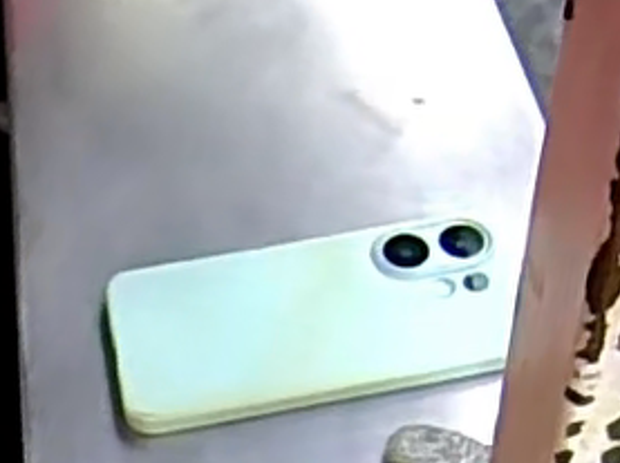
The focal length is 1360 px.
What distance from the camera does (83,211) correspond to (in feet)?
1.95

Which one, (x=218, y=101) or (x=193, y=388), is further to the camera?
(x=218, y=101)

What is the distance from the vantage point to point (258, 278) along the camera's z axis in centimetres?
54.8

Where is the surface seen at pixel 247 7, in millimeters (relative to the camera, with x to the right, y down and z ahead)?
(-32, -114, 706)

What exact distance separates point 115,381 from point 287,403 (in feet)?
0.22

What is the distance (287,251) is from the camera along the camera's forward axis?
0.56 metres

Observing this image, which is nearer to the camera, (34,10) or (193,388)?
(193,388)

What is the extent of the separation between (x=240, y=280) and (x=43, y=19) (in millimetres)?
222

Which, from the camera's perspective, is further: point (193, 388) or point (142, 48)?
point (142, 48)

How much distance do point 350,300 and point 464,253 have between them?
0.05 meters

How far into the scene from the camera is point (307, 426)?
0.51 metres

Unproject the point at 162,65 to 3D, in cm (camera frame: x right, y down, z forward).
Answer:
(-7.4, -8.2, 68.5)

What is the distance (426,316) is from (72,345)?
5.49 inches

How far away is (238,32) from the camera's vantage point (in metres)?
0.69

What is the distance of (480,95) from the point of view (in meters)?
0.62

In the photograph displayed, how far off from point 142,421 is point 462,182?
17.1cm

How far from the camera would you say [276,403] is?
1.679ft

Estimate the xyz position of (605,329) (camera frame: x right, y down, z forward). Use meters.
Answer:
(0.061, 0.021, 0.282)

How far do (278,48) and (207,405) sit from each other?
0.24 meters

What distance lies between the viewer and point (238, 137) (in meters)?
0.64

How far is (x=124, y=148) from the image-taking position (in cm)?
64.4
